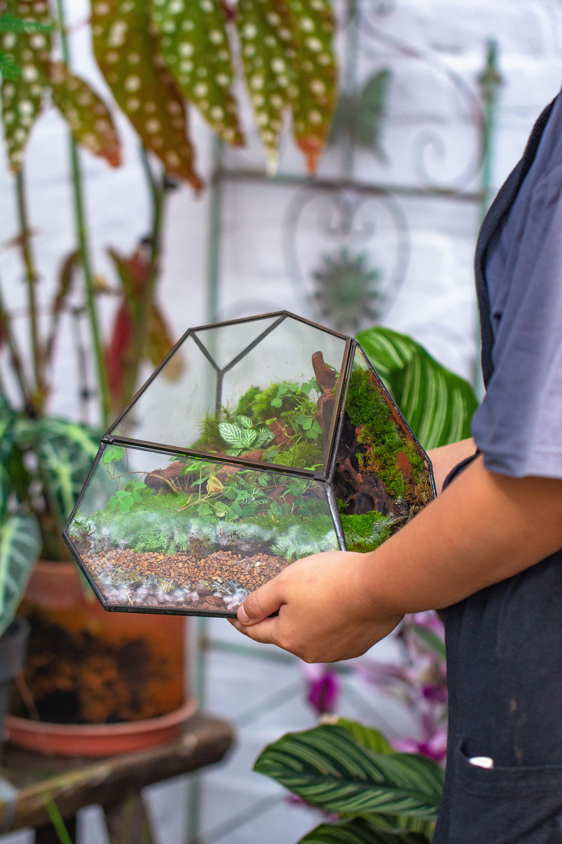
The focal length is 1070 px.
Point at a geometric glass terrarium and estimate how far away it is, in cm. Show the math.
Position in the image: (244, 468)
Edge pixels: (77, 559), (388, 392)
Size in the image = sqrt((388 - 77)^2 + (559 - 392)^2) = 353 px
Physical size ≈ 22.7 cm
Distance = focal length * physical size / size in the image = 1070 * 22.7 / 353 = 68.8 cm
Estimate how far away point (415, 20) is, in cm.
147.7
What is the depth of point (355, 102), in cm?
154.1
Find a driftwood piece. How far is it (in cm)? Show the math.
Position in the image: (325, 391)
Edge pixels: (321, 352), (327, 435)
Size in the image = sqrt((327 - 321)^2 + (435 - 352)^2) = 83 px
Physical size ≈ 5.4 cm
Distance = focal length * physical size / size in the image = 1070 * 5.4 / 83 = 69.6 cm
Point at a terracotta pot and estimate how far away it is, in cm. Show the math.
Position in the image: (97, 735)
Edge pixels: (9, 740), (181, 728)
Size in the image = sqrt((181 - 9)^2 + (740 - 728)^2) = 172 px
Physical size ≈ 20.4 cm
Distance = focal length * physical size / size in the image = 1070 * 20.4 / 172 = 126.9 cm
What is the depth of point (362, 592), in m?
0.63
